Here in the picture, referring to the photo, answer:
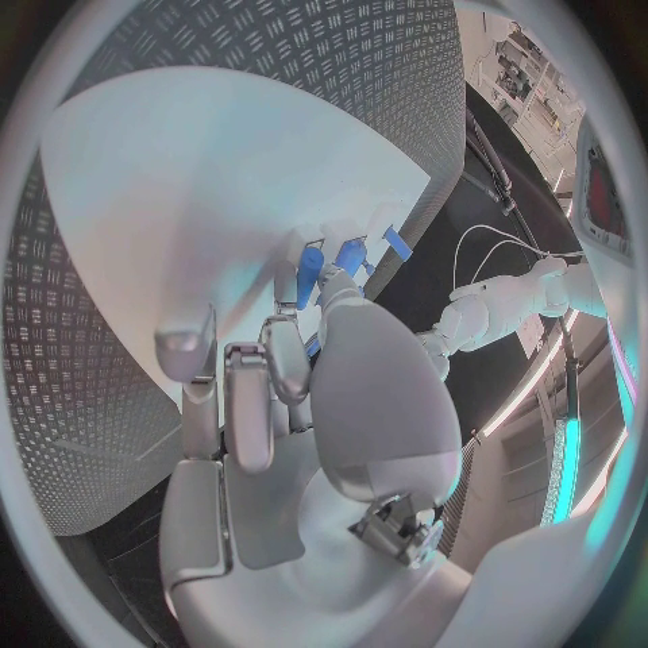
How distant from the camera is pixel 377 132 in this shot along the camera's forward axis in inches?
3.79

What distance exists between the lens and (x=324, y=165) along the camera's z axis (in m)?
0.089

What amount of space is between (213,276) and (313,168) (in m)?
0.071

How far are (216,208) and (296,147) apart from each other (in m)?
0.043

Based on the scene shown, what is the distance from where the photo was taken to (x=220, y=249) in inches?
3.09

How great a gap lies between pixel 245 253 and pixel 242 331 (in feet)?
0.218

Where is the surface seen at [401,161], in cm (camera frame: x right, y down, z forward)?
(8.2, -12.7, 14.1)

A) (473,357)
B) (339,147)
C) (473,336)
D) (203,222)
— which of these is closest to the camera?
(203,222)

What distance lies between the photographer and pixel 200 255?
71mm

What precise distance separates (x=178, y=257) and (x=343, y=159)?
0.331 feet

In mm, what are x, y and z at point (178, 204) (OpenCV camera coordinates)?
(-52, -35, 50)

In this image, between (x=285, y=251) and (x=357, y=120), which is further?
(x=285, y=251)

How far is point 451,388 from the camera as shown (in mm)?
892

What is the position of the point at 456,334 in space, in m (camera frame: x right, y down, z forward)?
(0.278, 0.018, 0.302)

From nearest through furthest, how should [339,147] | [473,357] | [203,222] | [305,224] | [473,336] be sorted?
[203,222], [339,147], [305,224], [473,336], [473,357]

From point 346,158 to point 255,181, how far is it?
0.062 meters

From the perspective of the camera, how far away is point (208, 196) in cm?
5.7

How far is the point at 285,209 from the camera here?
0.093 m

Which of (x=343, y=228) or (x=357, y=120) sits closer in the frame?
(x=357, y=120)

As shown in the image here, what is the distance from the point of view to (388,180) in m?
0.148

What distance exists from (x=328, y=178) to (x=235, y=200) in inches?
2.36

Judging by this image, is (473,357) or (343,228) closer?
(343,228)

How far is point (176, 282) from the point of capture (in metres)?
0.069
